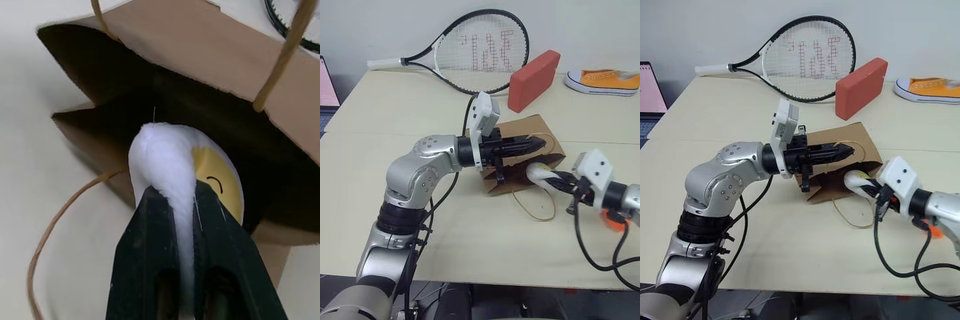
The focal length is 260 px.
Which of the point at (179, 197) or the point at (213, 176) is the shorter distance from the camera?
The point at (179, 197) is nearer the lens.
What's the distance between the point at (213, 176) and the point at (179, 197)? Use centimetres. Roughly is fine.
It comes to 4 cm.
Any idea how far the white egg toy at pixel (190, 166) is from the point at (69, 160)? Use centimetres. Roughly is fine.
Around 16 cm, point to point.
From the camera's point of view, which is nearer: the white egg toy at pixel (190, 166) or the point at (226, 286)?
The point at (226, 286), I think.
